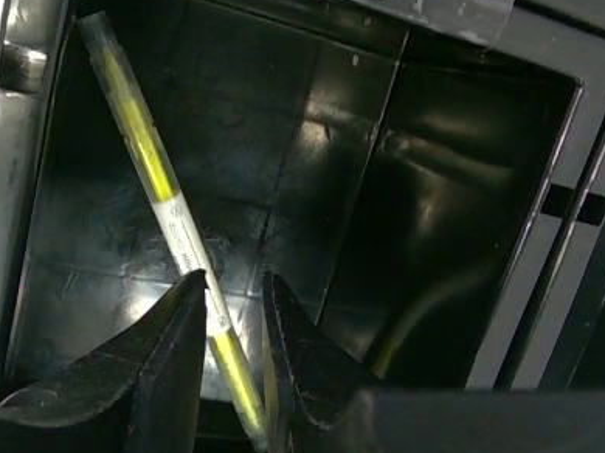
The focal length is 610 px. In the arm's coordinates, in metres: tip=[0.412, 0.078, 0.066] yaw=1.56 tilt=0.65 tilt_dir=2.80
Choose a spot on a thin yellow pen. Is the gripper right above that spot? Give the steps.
Thin yellow pen: at (152, 174)
Spot straight below the gripper: (208, 246)
Offset right in the picture ~ -0.015 m
Offset up in the picture ~ 0.022 m
Picture right, in the arm's axes = (cos(yaw), sin(yaw)) = (cos(1.56), sin(1.56)) = (0.011, 1.000)
Picture up, in the arm's axes = (-sin(yaw), cos(yaw)) = (-1.000, 0.011)
Move = offset right * picture right + offset up * picture up = -0.015 * (0.011, 1.000) + 0.022 * (-1.000, 0.011) = (-0.022, -0.015) m
Target = tip + move = (0.412, 0.078) + (-0.022, -0.015) = (0.390, 0.063) m
Distance to move = sqrt((-0.022)**2 + (-0.015)**2) = 0.027 m
Lined up (within 0.02 m)? 0.027 >= 0.02, so no
